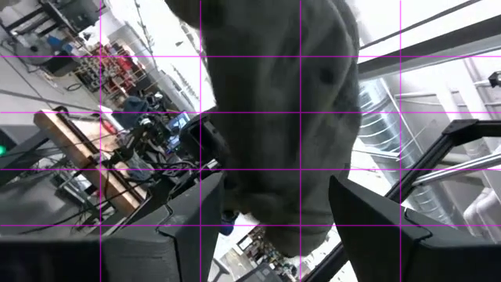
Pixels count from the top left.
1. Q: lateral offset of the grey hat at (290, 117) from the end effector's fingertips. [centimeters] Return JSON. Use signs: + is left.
{"left_cm": -0.8}
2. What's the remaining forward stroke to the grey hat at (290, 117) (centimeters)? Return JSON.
{"result_cm": 1.9}
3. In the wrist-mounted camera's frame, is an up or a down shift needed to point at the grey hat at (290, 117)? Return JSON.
{"result": "up"}
